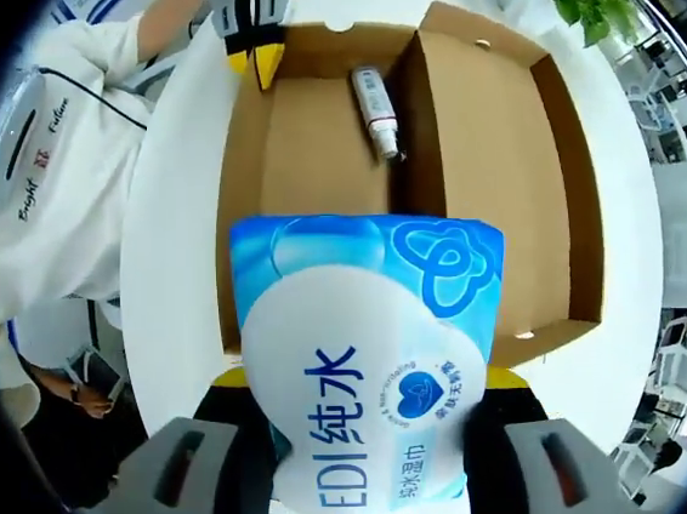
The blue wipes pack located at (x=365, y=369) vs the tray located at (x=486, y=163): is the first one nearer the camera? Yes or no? Yes.
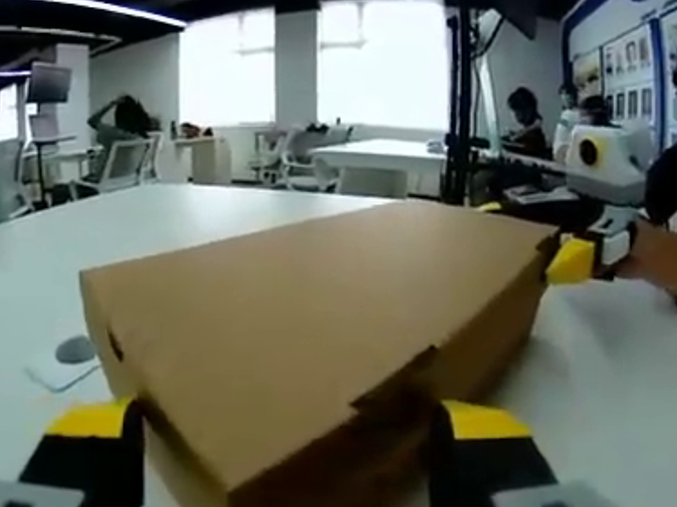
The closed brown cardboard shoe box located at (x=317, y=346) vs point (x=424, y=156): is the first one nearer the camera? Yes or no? Yes.
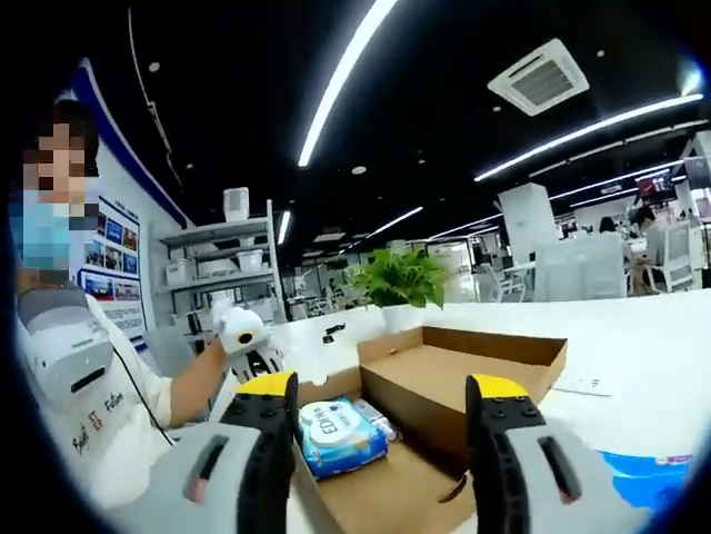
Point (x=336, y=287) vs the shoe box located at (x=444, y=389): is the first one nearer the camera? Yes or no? No.
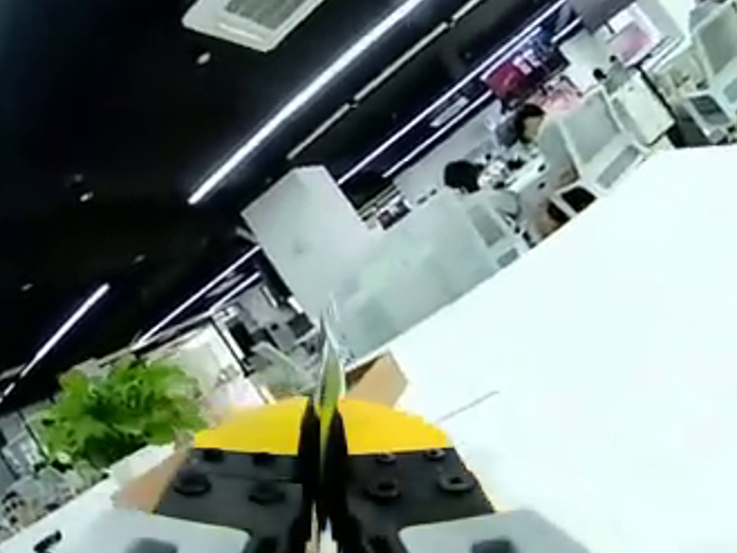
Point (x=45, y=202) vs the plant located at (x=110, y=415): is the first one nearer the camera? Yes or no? No.
